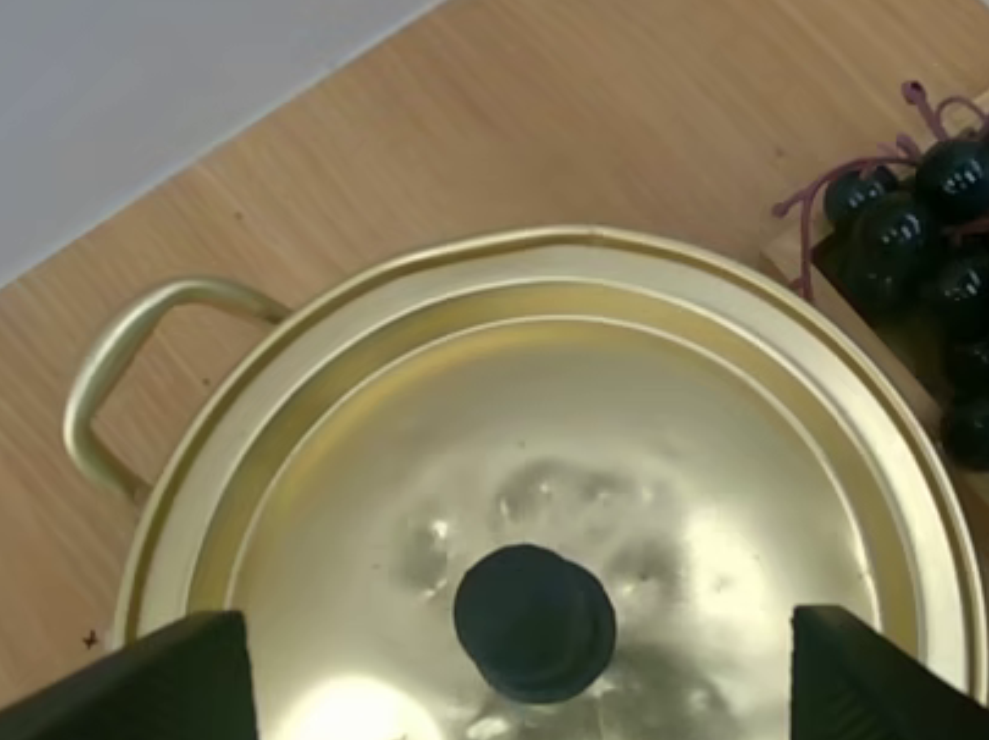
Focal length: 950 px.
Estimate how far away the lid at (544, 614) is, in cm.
18.7
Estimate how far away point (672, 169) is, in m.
0.297
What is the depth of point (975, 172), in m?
0.229
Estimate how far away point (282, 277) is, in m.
0.294
